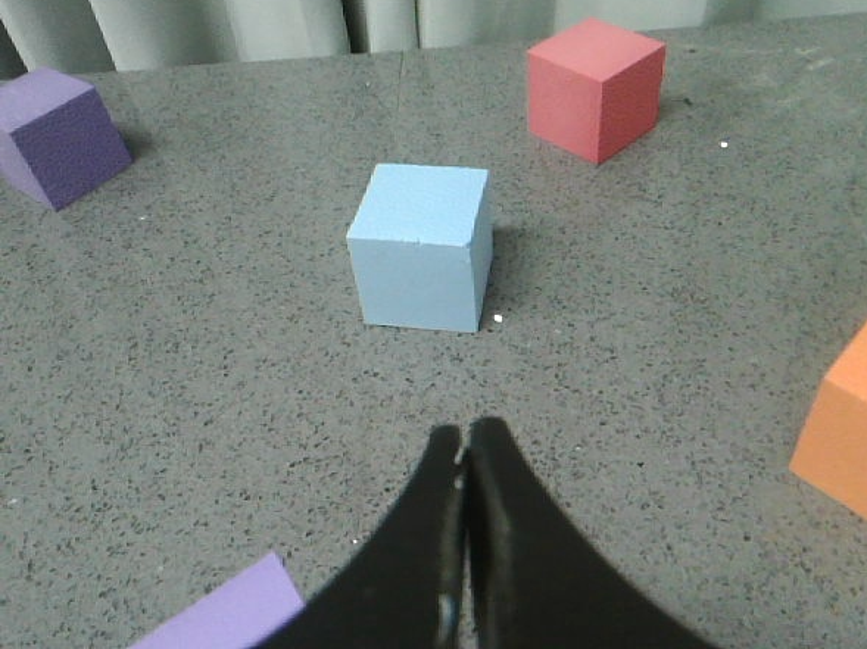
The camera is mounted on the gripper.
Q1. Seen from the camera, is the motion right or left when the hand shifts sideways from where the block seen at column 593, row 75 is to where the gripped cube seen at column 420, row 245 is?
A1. left

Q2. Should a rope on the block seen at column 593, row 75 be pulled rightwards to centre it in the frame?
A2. no

